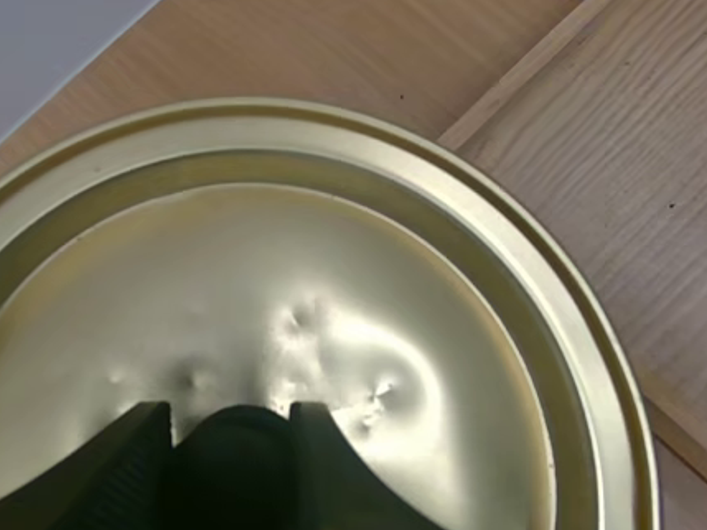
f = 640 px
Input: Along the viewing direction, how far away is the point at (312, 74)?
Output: It's 0.281 meters away.
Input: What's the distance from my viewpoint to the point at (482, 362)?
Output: Estimated at 0.143 meters.
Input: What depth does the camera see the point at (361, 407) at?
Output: The depth is 0.141 meters.
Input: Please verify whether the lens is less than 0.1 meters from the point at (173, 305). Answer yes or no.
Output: No.
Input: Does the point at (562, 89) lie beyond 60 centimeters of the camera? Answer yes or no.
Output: No.
